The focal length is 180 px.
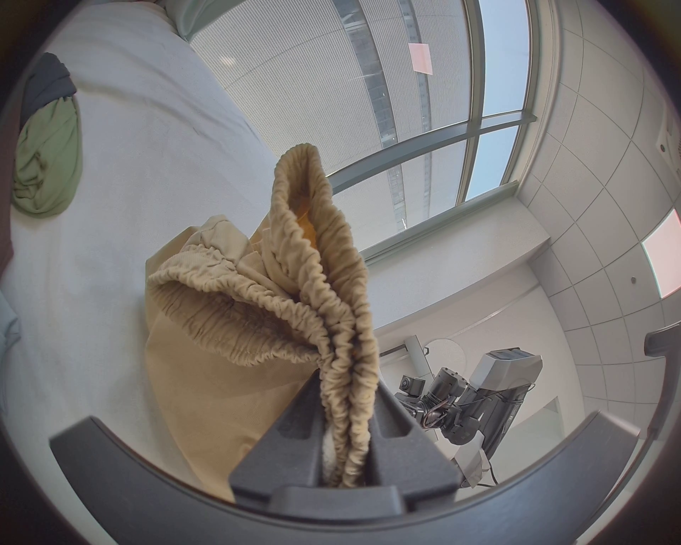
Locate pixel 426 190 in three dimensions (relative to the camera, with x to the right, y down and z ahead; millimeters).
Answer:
(897, -857, 1700)

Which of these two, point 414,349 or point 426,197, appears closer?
point 426,197

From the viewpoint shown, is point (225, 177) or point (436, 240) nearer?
point (225, 177)

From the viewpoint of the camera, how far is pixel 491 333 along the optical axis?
207.5cm

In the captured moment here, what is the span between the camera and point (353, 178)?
1.293m

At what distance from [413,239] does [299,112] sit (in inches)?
66.13

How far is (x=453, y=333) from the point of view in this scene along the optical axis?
2259 millimetres

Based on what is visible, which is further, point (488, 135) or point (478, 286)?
point (478, 286)

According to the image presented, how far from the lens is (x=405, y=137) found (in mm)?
1205

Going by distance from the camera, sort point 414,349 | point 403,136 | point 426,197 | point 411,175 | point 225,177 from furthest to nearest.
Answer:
point 414,349 → point 426,197 → point 411,175 → point 403,136 → point 225,177

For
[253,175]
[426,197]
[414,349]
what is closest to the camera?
[253,175]

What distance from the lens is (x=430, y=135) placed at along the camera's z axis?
1.179 meters

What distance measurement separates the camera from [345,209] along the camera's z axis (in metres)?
1.589

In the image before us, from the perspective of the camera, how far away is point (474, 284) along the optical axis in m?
1.831

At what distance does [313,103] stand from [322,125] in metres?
0.160

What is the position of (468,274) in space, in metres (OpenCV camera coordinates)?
(1.426, 0.018, 1.801)

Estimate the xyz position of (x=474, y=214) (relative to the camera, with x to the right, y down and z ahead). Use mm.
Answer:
(1666, -722, 1907)

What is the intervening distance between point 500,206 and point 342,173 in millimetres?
2113

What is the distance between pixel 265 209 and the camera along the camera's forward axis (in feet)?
1.725

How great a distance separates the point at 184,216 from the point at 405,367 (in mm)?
2748

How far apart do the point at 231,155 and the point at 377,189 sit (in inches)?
52.41

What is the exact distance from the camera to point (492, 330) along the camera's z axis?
207.6 cm

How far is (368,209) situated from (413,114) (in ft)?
2.968
